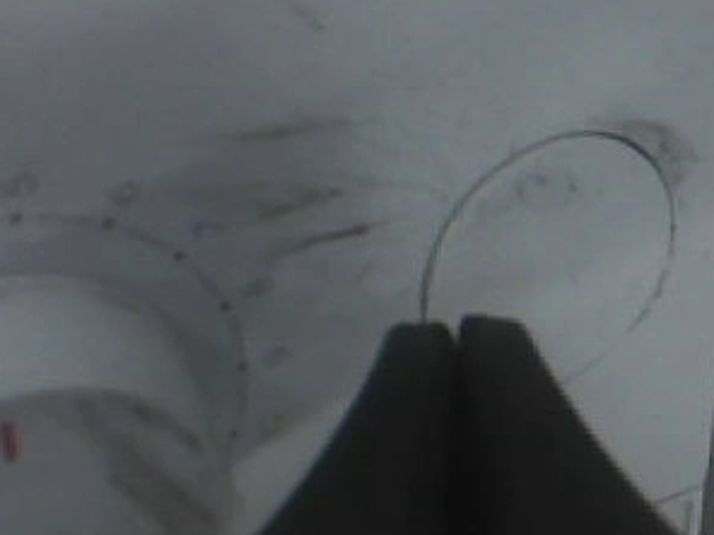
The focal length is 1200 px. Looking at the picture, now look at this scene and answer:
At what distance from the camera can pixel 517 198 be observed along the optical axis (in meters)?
0.14

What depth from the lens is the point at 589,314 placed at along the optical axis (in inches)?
6.06

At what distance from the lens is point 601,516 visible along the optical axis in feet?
0.27

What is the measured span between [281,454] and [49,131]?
0.161 feet

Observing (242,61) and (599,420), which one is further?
(599,420)

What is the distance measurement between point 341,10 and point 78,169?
30 mm

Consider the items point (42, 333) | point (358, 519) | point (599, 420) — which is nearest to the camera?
point (358, 519)

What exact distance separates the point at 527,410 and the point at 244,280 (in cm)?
4.1

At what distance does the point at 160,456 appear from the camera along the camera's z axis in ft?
0.38

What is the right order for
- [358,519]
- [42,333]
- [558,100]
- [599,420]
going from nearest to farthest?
[358,519] < [42,333] < [558,100] < [599,420]

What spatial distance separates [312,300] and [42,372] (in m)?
0.03

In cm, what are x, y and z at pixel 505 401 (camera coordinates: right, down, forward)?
(1.2, 1.1, 10.0)

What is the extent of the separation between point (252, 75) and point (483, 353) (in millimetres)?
36

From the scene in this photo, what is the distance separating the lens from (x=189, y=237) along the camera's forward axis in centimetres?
12.4

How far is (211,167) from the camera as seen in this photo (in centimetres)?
12.1

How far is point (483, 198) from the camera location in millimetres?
138

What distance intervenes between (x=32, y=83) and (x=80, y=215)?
14 millimetres

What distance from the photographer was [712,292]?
0.16 meters

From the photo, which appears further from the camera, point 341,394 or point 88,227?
point 341,394

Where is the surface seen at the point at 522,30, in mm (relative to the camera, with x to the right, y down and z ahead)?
(18, -26, 130)

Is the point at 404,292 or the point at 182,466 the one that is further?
the point at 404,292

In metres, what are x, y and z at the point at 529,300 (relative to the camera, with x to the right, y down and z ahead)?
(0.021, 0.004, 0.148)

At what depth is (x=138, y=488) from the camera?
0.380ft
